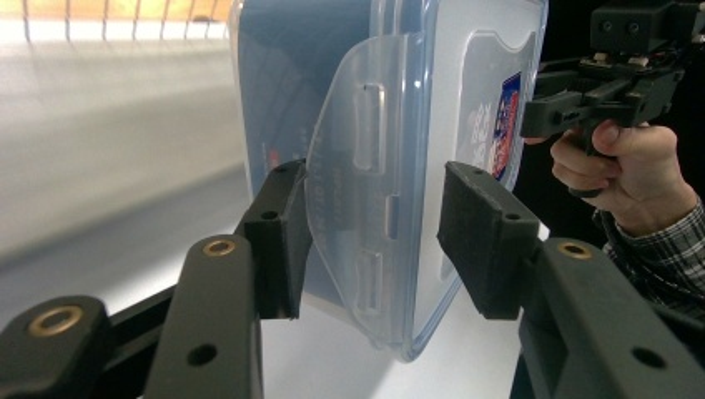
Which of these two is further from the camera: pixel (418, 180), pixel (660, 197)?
Pixel (660, 197).

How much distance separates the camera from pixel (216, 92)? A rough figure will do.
13 inches.

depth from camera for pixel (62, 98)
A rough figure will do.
10 inches.

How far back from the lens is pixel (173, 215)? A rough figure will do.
10 inches.

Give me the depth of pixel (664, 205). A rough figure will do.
11 inches.

